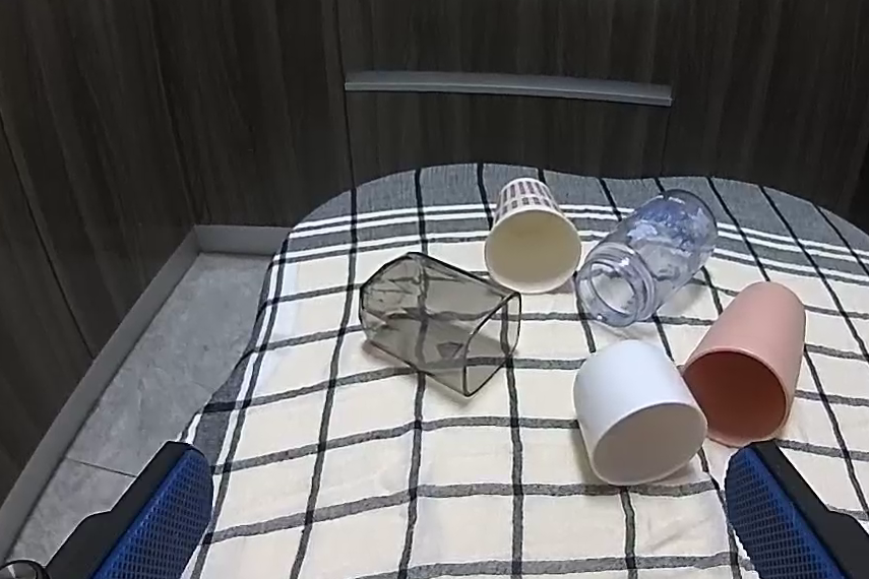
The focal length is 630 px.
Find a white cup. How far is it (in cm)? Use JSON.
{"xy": [641, 422], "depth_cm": 31.8}
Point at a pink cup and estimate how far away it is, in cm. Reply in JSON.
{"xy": [743, 334], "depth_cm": 35.3}
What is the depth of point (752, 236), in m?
0.57
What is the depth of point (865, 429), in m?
0.37
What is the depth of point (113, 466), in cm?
90.3
